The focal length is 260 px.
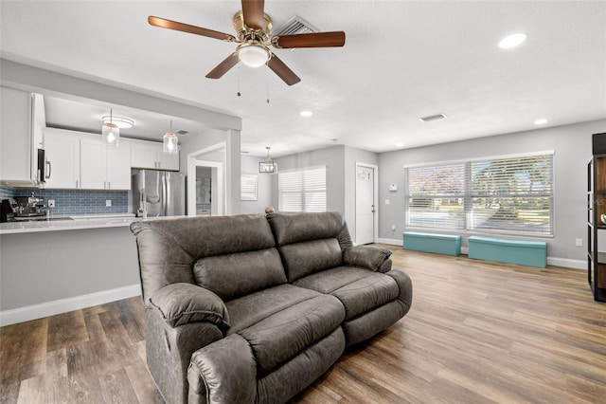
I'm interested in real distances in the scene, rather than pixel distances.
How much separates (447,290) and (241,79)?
11.9ft

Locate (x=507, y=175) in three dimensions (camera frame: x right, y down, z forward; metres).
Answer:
(4.05, -0.52, 5.20)

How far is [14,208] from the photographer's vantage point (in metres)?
3.74

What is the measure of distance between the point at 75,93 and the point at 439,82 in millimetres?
3955

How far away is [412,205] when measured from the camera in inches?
260

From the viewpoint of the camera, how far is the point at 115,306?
2979 mm

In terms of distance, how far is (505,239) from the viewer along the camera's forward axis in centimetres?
509

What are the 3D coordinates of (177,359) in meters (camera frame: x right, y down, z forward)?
(-0.62, 0.78, 1.29)

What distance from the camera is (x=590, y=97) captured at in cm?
334

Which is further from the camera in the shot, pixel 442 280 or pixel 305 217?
pixel 442 280

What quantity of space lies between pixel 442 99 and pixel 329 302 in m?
3.05

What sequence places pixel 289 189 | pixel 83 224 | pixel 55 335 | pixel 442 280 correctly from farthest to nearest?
pixel 289 189 > pixel 442 280 > pixel 83 224 > pixel 55 335

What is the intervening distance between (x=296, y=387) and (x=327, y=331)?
36 cm

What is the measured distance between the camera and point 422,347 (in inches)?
84.0

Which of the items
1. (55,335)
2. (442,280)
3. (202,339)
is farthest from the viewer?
(442,280)

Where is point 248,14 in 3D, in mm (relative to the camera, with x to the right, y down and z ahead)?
(-313, -1075, 1507)

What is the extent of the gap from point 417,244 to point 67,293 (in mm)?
6095

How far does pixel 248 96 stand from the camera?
3.31m

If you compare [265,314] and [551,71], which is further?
[551,71]

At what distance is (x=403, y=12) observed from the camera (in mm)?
1851

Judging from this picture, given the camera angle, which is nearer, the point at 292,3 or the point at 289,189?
the point at 292,3

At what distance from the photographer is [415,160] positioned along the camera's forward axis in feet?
21.3

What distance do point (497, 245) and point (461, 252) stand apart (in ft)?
2.87
